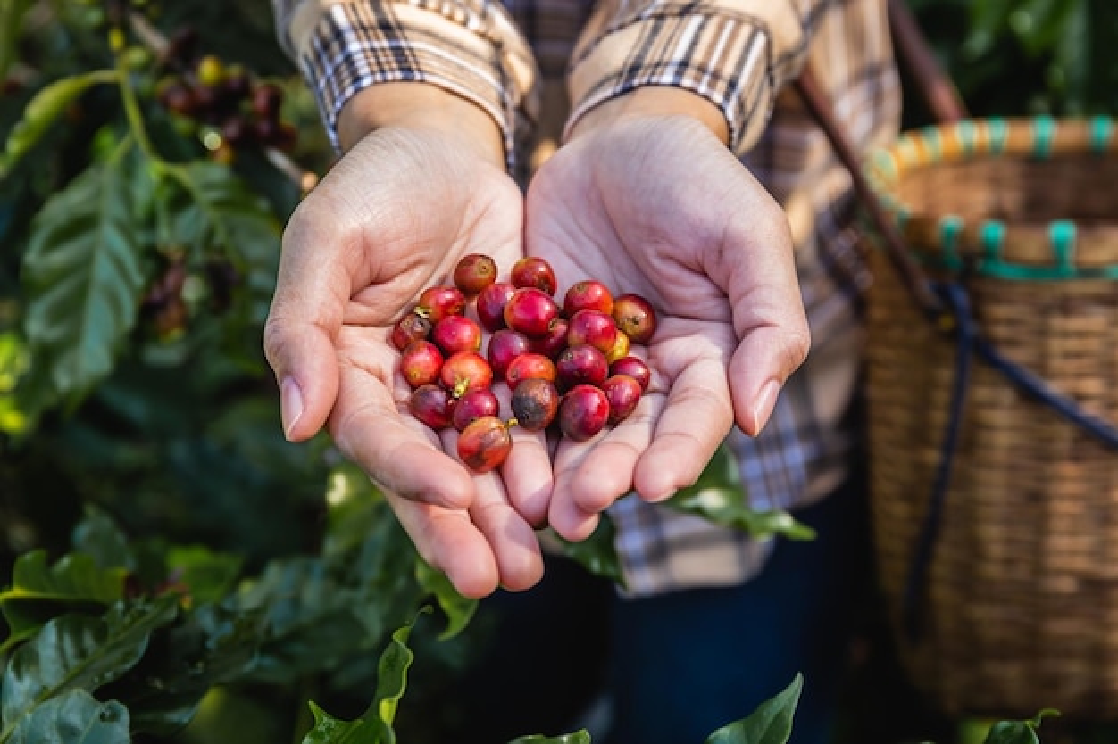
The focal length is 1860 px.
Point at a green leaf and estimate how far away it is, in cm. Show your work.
Pixel: (84, 275)
Endpoints: (65, 393), (100, 165)
Span in the image = √((100 - 65)² + (393 - 165)²) = 231 px
Physical span ≈ 9.5 cm
Depth = focal length × physical span / span in the image = 1860 × 9.5 / 231 = 76.5 cm
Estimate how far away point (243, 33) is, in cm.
82.6
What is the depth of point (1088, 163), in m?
0.882
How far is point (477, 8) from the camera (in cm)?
74.1
